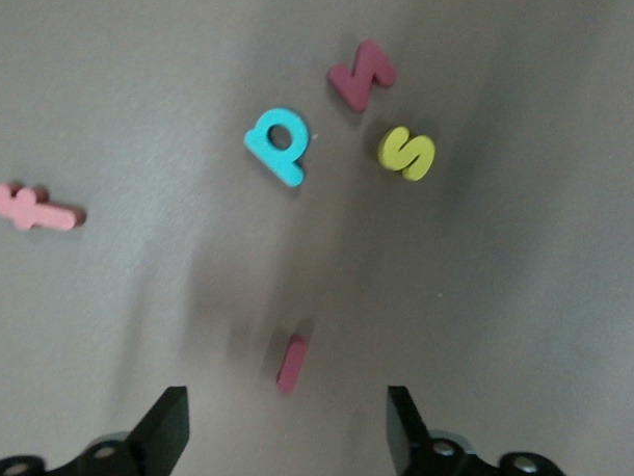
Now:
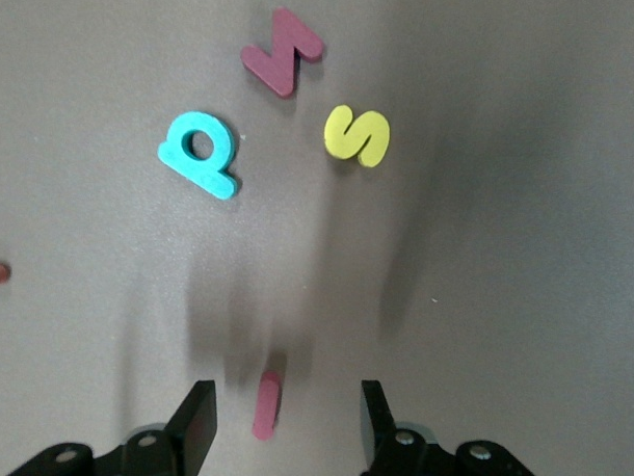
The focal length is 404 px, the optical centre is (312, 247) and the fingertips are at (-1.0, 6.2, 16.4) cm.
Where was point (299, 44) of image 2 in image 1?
[378, 71]
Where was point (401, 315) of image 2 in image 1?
[412, 304]
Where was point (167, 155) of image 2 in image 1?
[252, 141]
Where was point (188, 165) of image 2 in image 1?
[267, 152]
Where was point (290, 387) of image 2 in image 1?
[311, 352]
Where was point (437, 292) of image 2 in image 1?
[443, 289]
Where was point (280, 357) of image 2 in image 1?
[309, 323]
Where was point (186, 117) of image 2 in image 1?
[276, 112]
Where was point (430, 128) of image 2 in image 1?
[464, 158]
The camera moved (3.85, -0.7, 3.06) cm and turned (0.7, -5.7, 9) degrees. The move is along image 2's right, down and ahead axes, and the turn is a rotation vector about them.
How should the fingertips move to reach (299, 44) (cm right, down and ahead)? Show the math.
Same point in image 1: (378, 71)
Lens distortion: small
With the camera's turn undone = (378, 71) rotated by (-0.7, 5.7, -9) degrees = (391, 62)
Parallax in x = 391 - 299 = 92 px
Pixels from centre = 391 - 312 = 79 px
Depth = (focal length · move right - pixels from centre · move ahead) / parallax = (404 · 3.85 - 79 · 3.06) / 92 = (1555.4 - 241.74) / 92 = 1313.66 / 92 = 14.3 cm
Right of the camera = (x - centre x) · depth / focal length = (299 - 312) · 14.3 / 404 = -0.5 cm
Down from the camera = (y - centre y) · depth / focal length = (44 - 247) · 14.3 / 404 = -7.2 cm
Offset = (right, down, depth) - fingertips = (-0.5, -7.2, 14.3) - (-1.0, 6.2, 16.4) = (0.5, -13.4, -2.1) cm
Between the fingers? no
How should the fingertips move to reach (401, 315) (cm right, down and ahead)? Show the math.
Same point in image 1: (412, 304)
Lens distortion: small
With the camera's turn undone = (412, 304) rotated by (-0.7, 5.7, -9) degrees = (464, 291)
Parallax in x = 464 - 401 = 63 px
Pixels from centre = 464 - 312 = 152 px
Depth = (focal length · move right - pixels from centre · move ahead) / parallax = (404 · 3.85 - 152 · 3.06) / 63 = (1555.4 - 465.12) / 63 = 1090.28 / 63 = 17.3 cm
Right of the camera = (x - centre x) · depth / focal length = (401 - 312) · 17.3 / 404 = 3.8 cm
Down from the camera = (y - centre y) · depth / focal length = (315 - 247) · 17.3 / 404 = 2.9 cm
Offset = (right, down, depth) - fingertips = (3.8, 2.9, 17.3) - (-1.0, 6.2, 16.4) = (4.8, -3.3, 0.9) cm
Between the fingers? no
